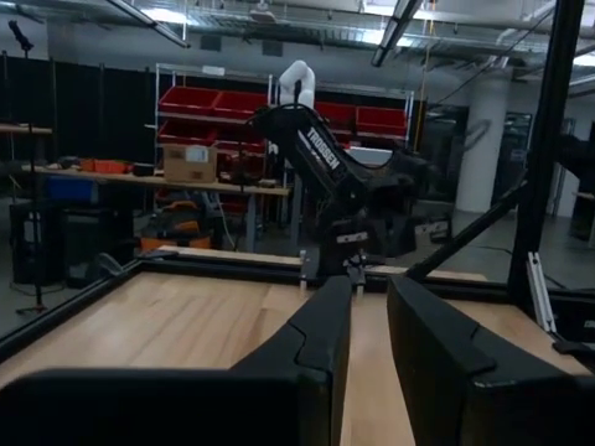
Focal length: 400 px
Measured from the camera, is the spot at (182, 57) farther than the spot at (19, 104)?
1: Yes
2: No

1: Yes

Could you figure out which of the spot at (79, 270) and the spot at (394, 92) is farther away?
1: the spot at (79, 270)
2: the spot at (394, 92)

2: the spot at (394, 92)

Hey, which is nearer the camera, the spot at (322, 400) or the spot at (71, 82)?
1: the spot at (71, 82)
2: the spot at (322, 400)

2: the spot at (322, 400)

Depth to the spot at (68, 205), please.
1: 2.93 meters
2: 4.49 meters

1: 2.93 meters

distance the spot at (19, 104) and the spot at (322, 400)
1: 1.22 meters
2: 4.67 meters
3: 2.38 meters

2: 4.67 meters

